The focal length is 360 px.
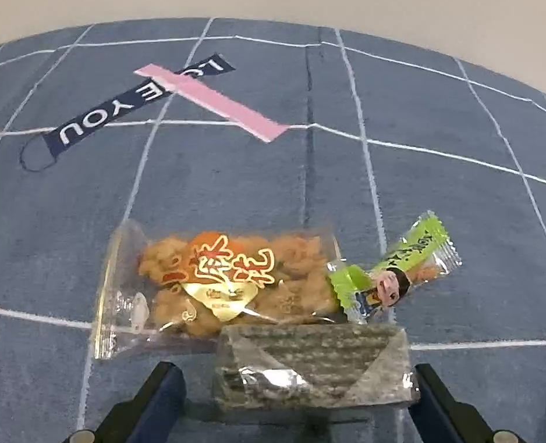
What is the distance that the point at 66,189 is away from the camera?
0.171m

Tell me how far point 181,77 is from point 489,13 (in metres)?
0.301

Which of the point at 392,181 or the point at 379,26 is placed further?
the point at 379,26

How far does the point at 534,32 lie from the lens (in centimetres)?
26.8

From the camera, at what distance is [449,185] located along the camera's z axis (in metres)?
0.196

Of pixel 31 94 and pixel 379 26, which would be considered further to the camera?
pixel 379 26

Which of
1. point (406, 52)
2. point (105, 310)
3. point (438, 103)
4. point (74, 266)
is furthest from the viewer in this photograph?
point (406, 52)

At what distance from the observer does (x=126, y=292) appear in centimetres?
12.7

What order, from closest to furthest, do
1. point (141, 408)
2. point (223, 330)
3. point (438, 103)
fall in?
1. point (141, 408)
2. point (223, 330)
3. point (438, 103)

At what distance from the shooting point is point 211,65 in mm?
247

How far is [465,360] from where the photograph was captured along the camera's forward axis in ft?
0.437

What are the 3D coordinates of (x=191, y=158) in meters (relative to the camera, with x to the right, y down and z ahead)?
(-0.043, -0.034, 0.187)

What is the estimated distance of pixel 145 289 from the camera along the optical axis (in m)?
0.126

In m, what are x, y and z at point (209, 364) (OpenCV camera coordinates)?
(-0.024, 0.053, 0.126)

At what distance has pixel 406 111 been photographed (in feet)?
0.771

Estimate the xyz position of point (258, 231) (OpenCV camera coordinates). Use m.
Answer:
(-0.007, 0.004, 0.163)

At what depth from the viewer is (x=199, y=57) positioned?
25.4cm

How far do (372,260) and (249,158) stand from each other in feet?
0.274

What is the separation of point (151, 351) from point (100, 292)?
0.036 m

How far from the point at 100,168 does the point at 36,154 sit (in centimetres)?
5.5

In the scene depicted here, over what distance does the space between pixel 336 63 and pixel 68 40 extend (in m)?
0.257

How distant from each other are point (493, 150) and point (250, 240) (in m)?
0.203

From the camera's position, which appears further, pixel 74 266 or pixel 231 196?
pixel 231 196
